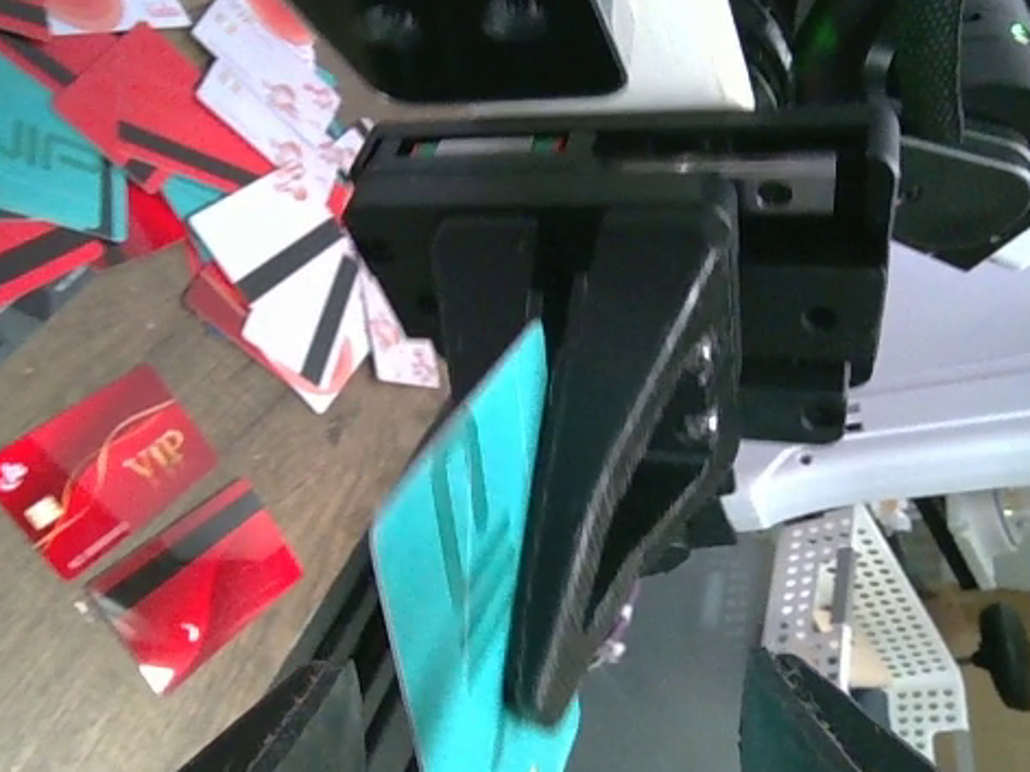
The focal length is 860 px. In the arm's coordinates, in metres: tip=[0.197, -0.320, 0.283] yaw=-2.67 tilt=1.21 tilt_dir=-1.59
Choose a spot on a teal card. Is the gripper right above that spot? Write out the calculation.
Teal card: pixel (448, 531)
Spot straight below the gripper: (450, 724)
Gap right in the picture: about -0.010 m
Gap up in the picture: about 0.020 m
Picture right, in the arm's axes = (cos(yaw), sin(yaw)) = (cos(-2.67), sin(-2.67)) = (-0.891, -0.454)
Picture up, in the arm's axes = (-sin(yaw), cos(yaw)) = (0.454, -0.891)
Move = gap right * picture right + gap up * picture up = -0.010 * (-0.891, -0.454) + 0.020 * (0.454, -0.891) = (0.018, -0.013) m
New position = tip + move = (0.197, -0.320) + (0.018, -0.013) = (0.215, -0.333) m
Distance to move = sqrt(0.018^2 + (-0.013)^2) = 0.022 m
Lined up (within 0.02 m)? 0.022 >= 0.02, so no
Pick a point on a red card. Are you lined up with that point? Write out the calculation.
Red card: pixel (99, 469)
Spot straight below the gripper: (450, 724)
Gap right in the picture: about 0.046 m, ignoring height (the point only appears left of the landing spot because of the viewpoint)
Gap up in the picture: about 0.130 m
Picture right, in the arm's axes = (cos(yaw), sin(yaw)) = (cos(-2.67), sin(-2.67)) = (-0.891, -0.454)
Picture up, in the arm's axes = (-sin(yaw), cos(yaw)) = (0.454, -0.891)
Move = gap right * picture right + gap up * picture up = 0.046 * (-0.891, -0.454) + 0.130 * (0.454, -0.891) = (0.018, -0.137) m
New position = tip + move = (0.197, -0.320) + (0.018, -0.137) = (0.215, -0.457) m
Distance to move = sqrt(0.018^2 + (-0.137)^2) = 0.138 m
Lined up (within 0.02 m)? 0.138 >= 0.02, so no
